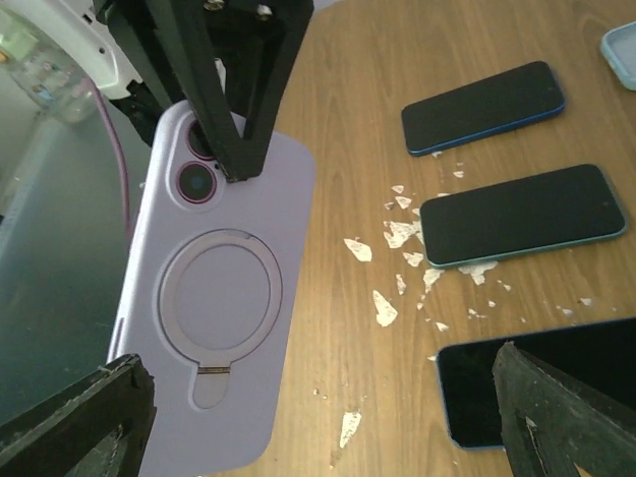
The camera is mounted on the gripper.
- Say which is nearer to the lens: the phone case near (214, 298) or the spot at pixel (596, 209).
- the phone case near (214, 298)
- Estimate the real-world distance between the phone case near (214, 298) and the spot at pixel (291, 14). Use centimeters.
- 11.8 centimeters
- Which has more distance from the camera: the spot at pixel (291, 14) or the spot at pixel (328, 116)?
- the spot at pixel (328, 116)
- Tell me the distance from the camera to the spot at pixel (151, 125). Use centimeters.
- 42.7 centimeters
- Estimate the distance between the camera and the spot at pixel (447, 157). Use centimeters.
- 38.8 centimeters
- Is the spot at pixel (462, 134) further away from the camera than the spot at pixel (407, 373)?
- yes
